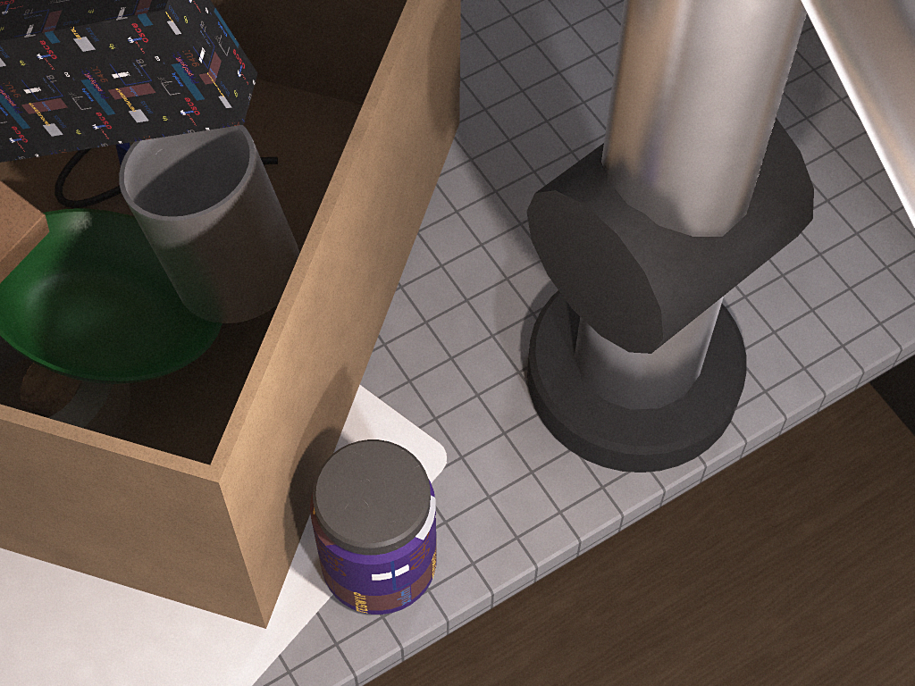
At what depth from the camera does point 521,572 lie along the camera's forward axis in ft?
3.13

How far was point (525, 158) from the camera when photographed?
110.8 cm

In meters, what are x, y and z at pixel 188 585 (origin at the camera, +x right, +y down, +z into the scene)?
(-0.158, 0.143, 0.906)

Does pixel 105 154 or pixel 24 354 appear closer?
pixel 24 354

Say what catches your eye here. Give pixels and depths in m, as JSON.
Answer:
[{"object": "mug", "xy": [220, 241], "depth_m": 0.900}, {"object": "jar", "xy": [374, 526], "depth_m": 0.849}]

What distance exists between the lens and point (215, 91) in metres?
0.87

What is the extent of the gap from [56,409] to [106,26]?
26.5 centimetres

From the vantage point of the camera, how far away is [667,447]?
0.96 m

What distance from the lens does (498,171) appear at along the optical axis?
1.10m

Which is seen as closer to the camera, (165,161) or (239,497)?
(239,497)

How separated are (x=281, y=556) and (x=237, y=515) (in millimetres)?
133

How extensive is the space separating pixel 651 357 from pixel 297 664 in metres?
0.28

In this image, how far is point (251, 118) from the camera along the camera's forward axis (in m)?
1.12

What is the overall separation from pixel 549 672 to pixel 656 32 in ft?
4.19

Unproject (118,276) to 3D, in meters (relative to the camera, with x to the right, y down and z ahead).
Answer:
(-0.222, -0.044, 1.006)

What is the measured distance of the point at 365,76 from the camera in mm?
1094

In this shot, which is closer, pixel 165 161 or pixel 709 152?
pixel 709 152

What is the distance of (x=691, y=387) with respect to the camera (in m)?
0.98
